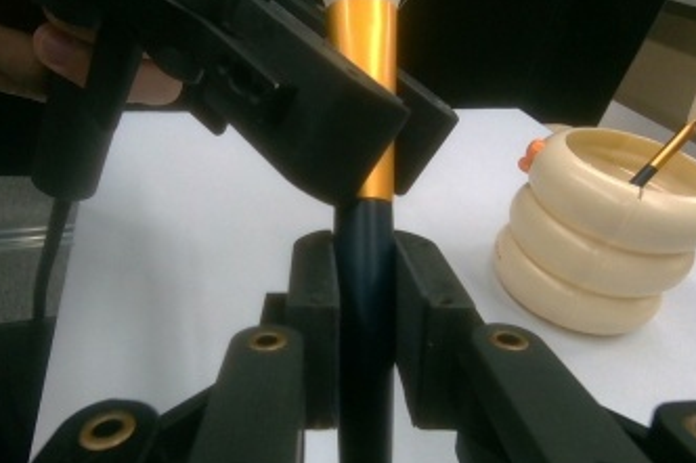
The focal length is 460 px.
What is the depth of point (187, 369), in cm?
23.0
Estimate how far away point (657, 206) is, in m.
0.219
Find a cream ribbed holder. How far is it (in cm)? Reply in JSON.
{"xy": [600, 237], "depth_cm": 23.8}
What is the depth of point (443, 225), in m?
0.354
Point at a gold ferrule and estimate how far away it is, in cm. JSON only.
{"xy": [359, 13], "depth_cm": 9.6}
